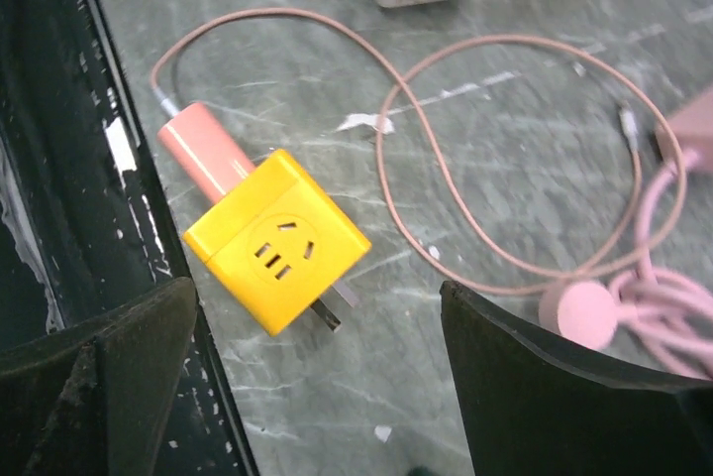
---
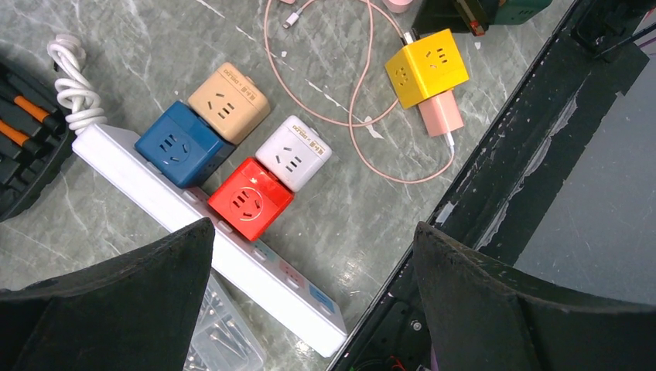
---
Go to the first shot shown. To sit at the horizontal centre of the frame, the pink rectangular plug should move left.
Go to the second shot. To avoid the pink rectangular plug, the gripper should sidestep left.
